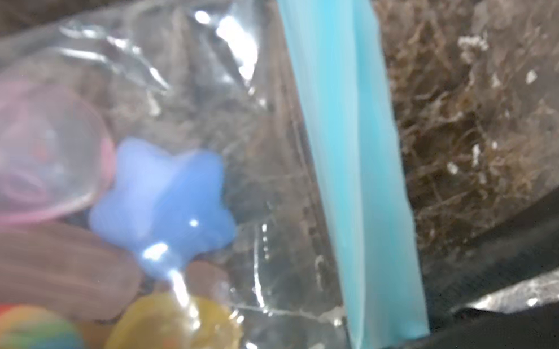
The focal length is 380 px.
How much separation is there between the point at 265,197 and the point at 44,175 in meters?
0.037

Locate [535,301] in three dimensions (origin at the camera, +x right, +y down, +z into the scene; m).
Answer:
(0.078, 0.036, 0.100)

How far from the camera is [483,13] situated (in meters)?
0.087

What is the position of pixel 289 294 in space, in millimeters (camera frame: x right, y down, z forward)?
(3, 27, 89)

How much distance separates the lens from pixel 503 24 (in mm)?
88

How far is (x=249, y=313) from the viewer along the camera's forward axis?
88 mm

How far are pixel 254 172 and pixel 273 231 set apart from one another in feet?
0.042

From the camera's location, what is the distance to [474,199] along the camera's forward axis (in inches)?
3.66

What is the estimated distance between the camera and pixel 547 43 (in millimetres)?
91

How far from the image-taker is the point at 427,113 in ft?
0.290

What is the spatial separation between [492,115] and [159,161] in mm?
78

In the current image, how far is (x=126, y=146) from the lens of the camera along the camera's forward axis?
0.255 ft

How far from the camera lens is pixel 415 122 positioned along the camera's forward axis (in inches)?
3.47

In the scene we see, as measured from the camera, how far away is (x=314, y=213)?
87 millimetres

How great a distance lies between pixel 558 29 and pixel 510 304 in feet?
0.239

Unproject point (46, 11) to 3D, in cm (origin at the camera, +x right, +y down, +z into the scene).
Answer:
(-3.7, -2.4, 7.7)

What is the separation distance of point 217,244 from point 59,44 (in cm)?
4.2
